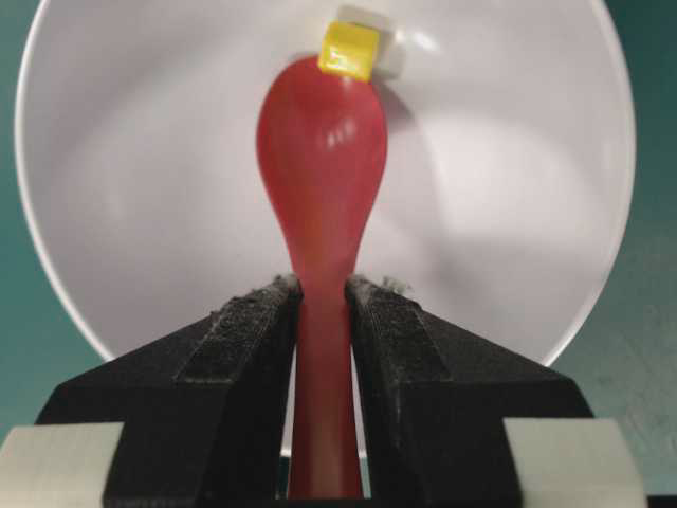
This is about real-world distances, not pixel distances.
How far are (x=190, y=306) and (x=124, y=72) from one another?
0.071 metres

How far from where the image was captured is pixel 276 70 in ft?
0.694

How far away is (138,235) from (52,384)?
10.7 cm

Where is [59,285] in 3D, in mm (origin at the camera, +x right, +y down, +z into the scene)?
(-74, 6, 185)

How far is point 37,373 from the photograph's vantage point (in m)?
0.278

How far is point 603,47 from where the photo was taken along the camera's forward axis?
151mm

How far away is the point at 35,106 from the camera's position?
17.1 centimetres

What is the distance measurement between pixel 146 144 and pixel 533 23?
113 millimetres

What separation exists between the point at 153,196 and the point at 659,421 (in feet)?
0.602

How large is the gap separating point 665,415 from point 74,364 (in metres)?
0.220

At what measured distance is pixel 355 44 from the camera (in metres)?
0.183

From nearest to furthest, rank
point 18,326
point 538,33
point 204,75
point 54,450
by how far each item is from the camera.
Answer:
point 54,450 < point 538,33 < point 204,75 < point 18,326

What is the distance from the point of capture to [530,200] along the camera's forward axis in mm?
194

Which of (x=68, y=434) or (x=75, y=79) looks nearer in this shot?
(x=68, y=434)

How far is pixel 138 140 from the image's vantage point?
0.661ft

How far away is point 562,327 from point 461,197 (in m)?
0.062

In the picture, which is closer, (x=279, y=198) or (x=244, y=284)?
(x=279, y=198)

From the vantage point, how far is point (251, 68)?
21.1 centimetres

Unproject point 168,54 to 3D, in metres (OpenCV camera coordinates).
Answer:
(-0.047, -0.059, 0.194)

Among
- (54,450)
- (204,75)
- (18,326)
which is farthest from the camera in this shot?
(18,326)

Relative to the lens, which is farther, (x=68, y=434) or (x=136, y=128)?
(x=136, y=128)

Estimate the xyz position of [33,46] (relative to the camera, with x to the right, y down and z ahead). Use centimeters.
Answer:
(-7.1, -5.1, 16.2)

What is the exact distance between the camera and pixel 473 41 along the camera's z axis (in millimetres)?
191
